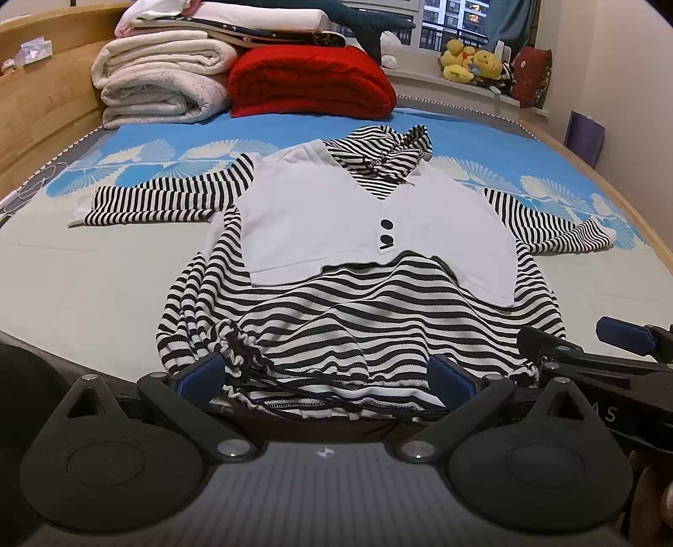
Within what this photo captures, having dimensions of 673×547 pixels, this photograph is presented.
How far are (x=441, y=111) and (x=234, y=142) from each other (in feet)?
3.097

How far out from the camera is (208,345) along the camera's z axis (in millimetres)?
282

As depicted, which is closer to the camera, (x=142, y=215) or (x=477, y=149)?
(x=142, y=215)

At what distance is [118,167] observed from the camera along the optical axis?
2.185 ft

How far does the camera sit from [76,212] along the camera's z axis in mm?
497

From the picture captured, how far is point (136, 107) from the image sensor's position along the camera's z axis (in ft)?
2.900

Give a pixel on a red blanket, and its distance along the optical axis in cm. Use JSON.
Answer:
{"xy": [311, 80], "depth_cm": 87.4}

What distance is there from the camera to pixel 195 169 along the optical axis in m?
0.644

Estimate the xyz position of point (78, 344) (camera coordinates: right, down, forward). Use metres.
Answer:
(-0.326, 0.080, 0.297)

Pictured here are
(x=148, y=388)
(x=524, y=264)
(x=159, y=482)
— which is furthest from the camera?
(x=524, y=264)

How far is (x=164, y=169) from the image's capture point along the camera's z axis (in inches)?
25.28

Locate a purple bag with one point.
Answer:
[584, 134]

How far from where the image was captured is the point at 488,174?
2.396 feet

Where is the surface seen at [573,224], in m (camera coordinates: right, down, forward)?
(0.567, -0.136, 0.569)

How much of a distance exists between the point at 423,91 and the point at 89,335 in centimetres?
162.4

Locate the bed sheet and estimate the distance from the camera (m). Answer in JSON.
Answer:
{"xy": [84, 286], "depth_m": 0.365}

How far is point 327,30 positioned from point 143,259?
1.045 meters

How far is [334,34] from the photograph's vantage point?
86.0 cm

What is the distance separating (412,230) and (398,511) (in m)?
0.478

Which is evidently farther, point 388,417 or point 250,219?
point 250,219
